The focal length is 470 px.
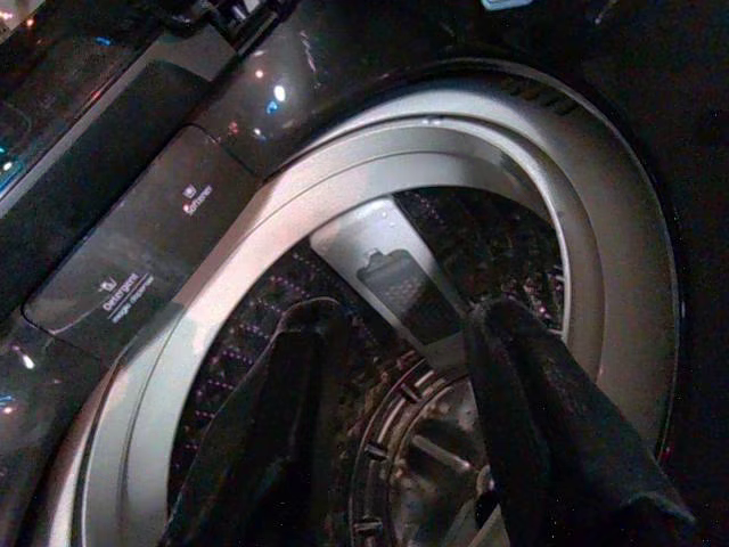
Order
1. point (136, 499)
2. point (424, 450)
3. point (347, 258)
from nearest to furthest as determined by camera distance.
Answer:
point (136, 499) < point (347, 258) < point (424, 450)

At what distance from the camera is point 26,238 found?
0.966 feet

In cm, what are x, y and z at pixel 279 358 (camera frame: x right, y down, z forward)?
(-1.4, 1.3, 7.6)

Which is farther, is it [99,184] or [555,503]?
[99,184]

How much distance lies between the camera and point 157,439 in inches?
16.79

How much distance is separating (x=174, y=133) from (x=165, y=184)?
39 mm

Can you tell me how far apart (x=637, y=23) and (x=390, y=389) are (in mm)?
621

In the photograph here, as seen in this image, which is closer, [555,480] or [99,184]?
[555,480]

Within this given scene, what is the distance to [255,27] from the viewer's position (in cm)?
33.9

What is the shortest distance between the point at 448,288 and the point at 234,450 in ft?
1.975

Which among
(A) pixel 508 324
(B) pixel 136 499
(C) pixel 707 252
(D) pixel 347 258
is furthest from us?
(D) pixel 347 258

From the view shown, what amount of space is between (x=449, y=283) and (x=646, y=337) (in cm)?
43.9

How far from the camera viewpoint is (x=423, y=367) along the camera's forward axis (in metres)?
0.725

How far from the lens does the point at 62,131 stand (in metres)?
0.284

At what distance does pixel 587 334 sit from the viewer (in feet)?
0.725

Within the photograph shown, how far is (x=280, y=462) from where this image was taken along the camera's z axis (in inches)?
2.39

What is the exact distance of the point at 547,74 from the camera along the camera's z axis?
0.887 feet

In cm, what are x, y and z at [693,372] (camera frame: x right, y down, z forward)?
(12.4, 3.6, 17.4)

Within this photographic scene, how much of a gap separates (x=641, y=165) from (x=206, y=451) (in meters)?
0.221

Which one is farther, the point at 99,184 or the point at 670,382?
the point at 99,184

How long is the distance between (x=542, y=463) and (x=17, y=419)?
1.282 feet

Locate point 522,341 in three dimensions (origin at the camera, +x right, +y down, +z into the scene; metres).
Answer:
(0.026, 0.011, 0.077)

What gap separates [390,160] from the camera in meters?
0.437
